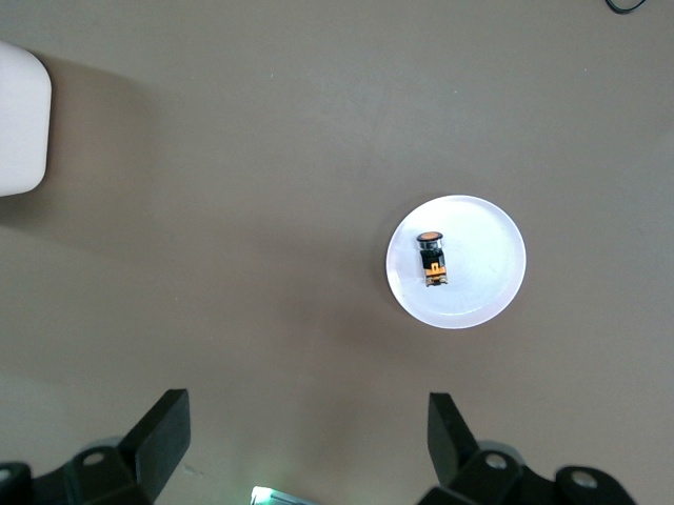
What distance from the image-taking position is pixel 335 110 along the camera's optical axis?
0.543 m

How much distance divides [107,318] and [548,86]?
713 mm

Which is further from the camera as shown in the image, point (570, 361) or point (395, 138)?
point (570, 361)

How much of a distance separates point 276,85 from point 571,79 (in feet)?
1.240

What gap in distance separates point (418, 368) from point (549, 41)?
18.50 inches

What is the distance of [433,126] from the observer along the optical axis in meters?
0.535

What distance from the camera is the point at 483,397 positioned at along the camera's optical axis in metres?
0.604

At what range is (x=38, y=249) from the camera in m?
0.624

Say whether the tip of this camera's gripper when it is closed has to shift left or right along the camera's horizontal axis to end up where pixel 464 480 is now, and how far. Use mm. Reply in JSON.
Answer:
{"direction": "right", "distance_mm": 41}

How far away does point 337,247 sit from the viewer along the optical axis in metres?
0.580

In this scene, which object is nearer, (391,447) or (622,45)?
(622,45)

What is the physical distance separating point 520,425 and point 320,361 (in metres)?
0.316

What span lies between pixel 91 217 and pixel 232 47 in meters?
0.324

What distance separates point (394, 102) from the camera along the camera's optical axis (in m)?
0.534

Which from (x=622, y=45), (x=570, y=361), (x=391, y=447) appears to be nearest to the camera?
(x=622, y=45)

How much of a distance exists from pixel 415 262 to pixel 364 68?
267 mm

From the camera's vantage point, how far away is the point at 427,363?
0.602 meters

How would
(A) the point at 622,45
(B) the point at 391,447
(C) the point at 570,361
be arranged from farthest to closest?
(B) the point at 391,447
(C) the point at 570,361
(A) the point at 622,45

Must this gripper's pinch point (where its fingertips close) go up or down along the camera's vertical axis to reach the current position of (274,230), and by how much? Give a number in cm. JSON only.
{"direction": "up", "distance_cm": 9.3}

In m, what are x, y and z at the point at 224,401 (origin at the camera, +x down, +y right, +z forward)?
(0.234, -0.182, 0.646)

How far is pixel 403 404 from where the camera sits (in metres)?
0.618

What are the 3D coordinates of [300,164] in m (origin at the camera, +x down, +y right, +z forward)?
(-0.123, -0.053, 0.561)

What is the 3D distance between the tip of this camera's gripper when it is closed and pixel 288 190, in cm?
43.7

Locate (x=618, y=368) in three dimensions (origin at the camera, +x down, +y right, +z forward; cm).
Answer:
(16.4, 39.9, 57.6)

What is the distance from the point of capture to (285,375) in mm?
627

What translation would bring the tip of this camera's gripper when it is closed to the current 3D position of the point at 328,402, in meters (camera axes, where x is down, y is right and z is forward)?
(0.170, -0.007, 0.465)

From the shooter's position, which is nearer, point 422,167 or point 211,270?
point 422,167
